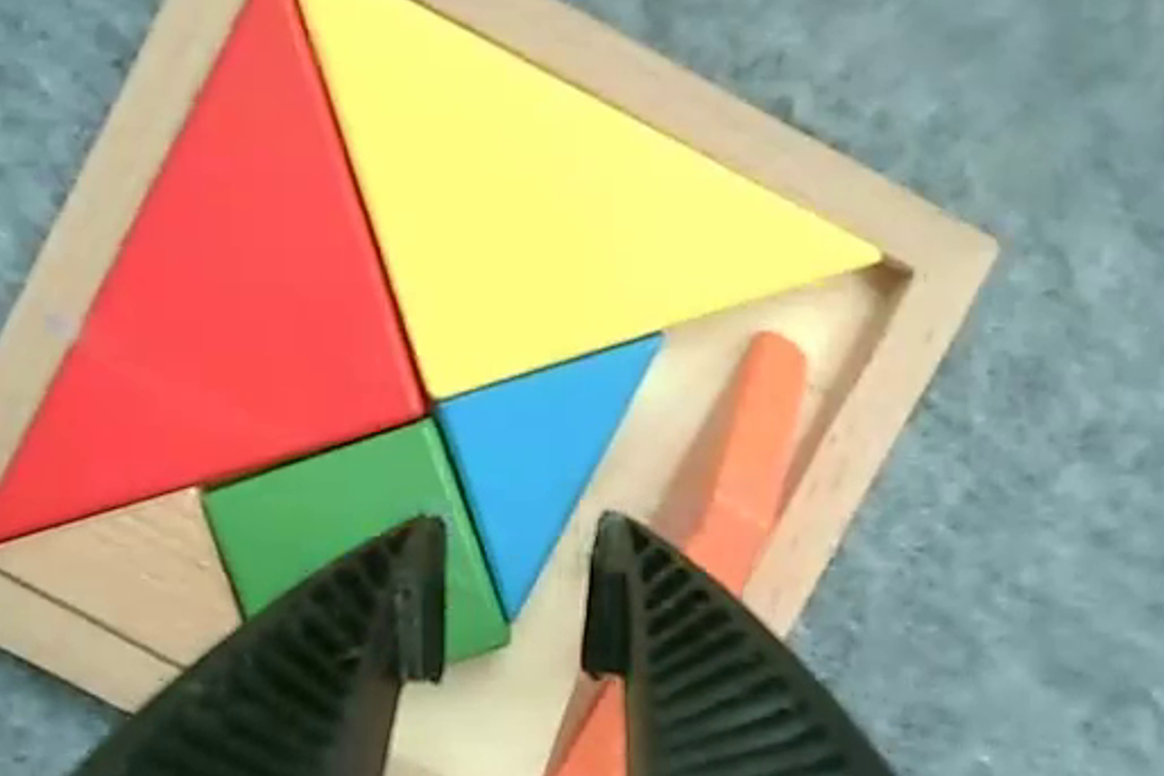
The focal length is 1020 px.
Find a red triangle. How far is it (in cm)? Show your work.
Location: (218, 311)
Edge pixels: (121, 246), (424, 400)
Apparent span = sqrt((424 - 121)**2 + (400 - 246)**2) = 340 px
Physical span ~ 4.9 cm
Distance = focal length * physical span / apparent span = 1020 * 4.9 / 340 = 14.7 cm
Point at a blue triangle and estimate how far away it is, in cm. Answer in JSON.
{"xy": [533, 446], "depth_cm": 14.8}
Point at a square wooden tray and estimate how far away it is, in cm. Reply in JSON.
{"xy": [96, 216], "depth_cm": 14.6}
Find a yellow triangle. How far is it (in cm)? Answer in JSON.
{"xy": [533, 197], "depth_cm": 14.6}
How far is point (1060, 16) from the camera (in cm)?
15.5
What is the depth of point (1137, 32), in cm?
15.5
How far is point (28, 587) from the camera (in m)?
0.151
